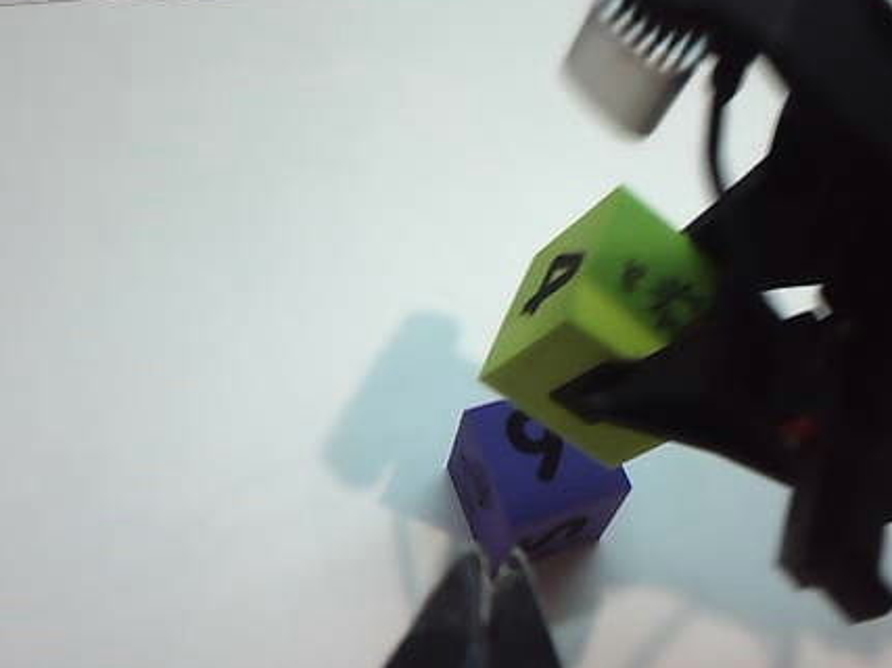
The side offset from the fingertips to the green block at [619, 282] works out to 0.02 m to the right.
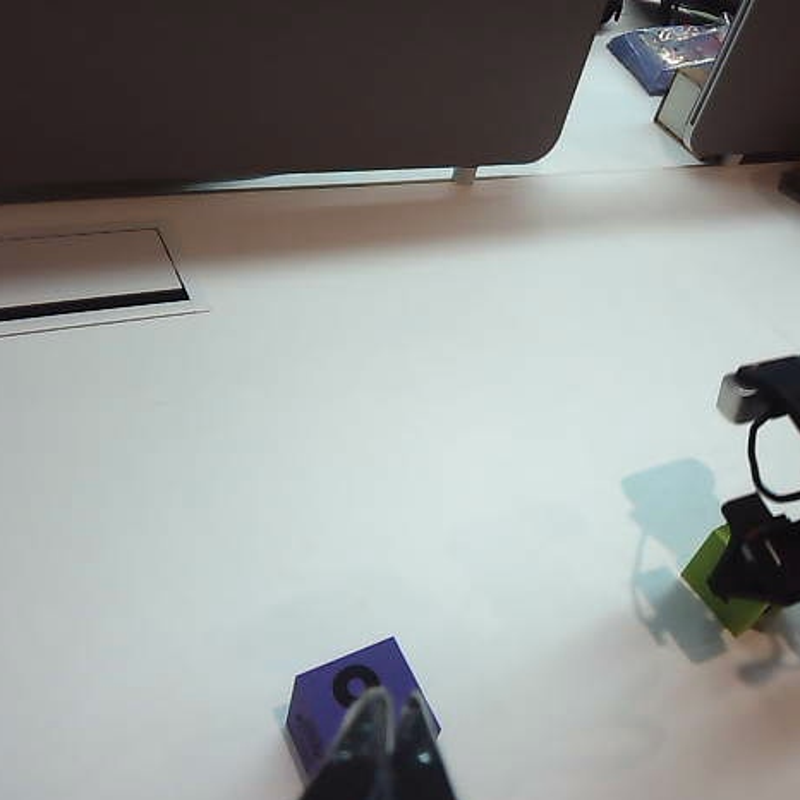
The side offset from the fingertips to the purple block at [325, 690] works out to 0.06 m to the left.
